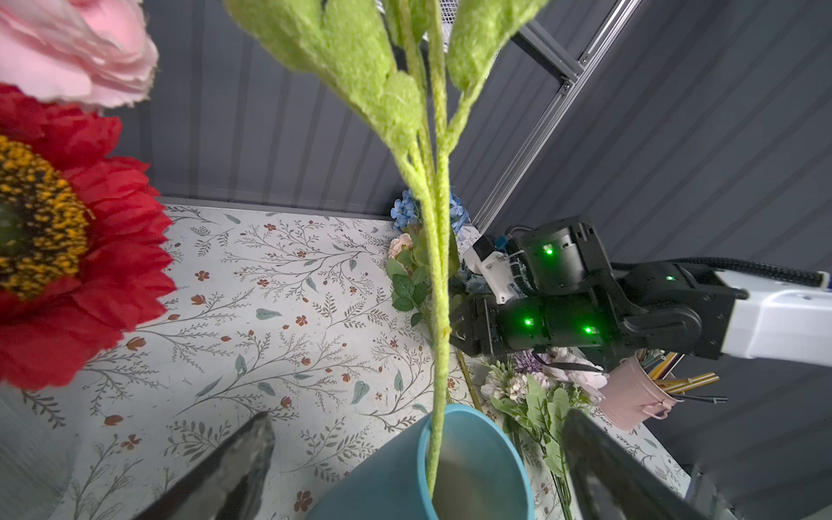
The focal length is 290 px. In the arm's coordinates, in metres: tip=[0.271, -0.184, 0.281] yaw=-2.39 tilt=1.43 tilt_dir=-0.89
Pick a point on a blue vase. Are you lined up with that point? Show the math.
Blue vase: at (483, 490)
Going straight down, the gripper lands: below the picture
Error right in the picture ≈ 0.090 m
Error up in the picture ≈ 0.024 m
Picture right, in the arm's axes = (cos(yaw), sin(yaw)) = (cos(-2.39), sin(-2.39)) = (-0.731, -0.683)
Picture up, in the arm's axes = (-sin(yaw), cos(yaw)) = (0.683, -0.731)
Move = error right × picture right + error up × picture up = 0.090 × (-0.731, -0.683) + 0.024 × (0.683, -0.731) = (-0.049, -0.079) m
Goal = tip + move = (0.271, -0.184) + (-0.049, -0.079) = (0.222, -0.263) m
Distance to move = √((-0.049)² + (-0.079)²) = 0.093 m
Lined up (within 0.02 m)? 0.093 ≥ 0.02, so no
